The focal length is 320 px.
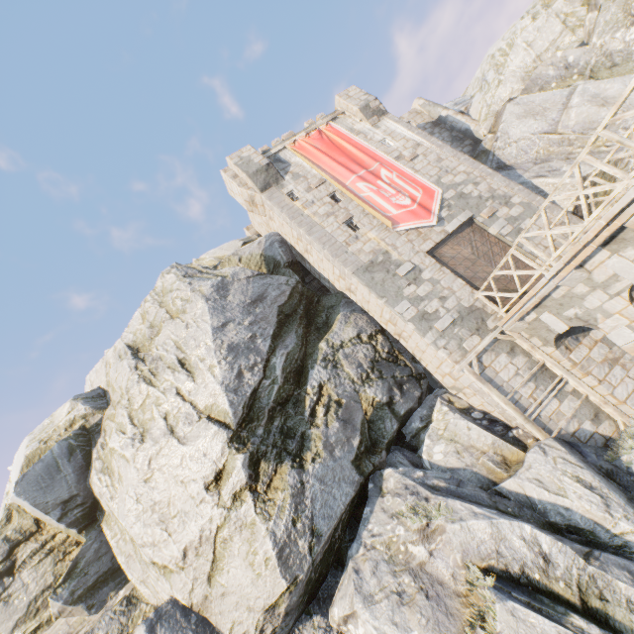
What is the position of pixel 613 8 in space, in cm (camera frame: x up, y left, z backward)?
(1571, -1511, -1614)

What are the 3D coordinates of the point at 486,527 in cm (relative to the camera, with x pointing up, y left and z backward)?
(-497, -401, -748)

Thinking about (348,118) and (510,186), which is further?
(348,118)

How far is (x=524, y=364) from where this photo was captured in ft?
35.8

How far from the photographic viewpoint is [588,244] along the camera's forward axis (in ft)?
24.5

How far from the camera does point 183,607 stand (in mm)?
9242

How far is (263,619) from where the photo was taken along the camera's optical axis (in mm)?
8117

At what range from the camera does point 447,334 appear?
11586 mm

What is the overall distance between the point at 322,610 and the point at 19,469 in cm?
1434

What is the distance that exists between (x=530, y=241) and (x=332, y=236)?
27.2 feet

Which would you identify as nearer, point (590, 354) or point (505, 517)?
point (505, 517)

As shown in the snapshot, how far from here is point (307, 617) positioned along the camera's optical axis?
8.46m

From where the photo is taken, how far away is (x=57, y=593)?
11172 mm

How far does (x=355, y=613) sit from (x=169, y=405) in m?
8.26

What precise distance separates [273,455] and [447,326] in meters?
7.55

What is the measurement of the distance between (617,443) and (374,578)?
7815mm

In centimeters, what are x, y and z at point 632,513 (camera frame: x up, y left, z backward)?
(-458, -736, -739)

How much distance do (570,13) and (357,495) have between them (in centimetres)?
2744

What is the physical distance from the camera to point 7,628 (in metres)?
12.1

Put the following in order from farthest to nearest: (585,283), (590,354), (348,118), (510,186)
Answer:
1. (348,118)
2. (510,186)
3. (590,354)
4. (585,283)

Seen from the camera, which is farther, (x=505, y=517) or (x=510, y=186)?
(x=510, y=186)

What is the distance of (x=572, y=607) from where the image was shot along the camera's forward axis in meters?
6.32

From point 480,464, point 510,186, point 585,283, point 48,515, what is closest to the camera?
point 585,283
